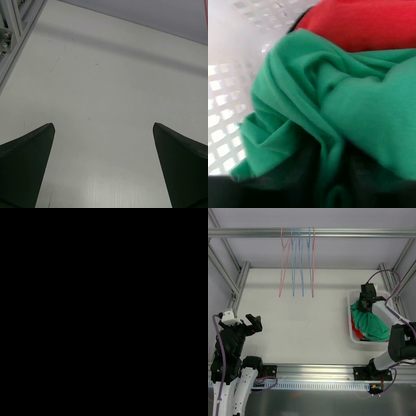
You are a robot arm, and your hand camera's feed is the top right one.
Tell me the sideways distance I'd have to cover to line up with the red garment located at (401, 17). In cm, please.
3.6 to the right
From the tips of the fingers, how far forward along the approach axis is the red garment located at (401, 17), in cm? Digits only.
2.7
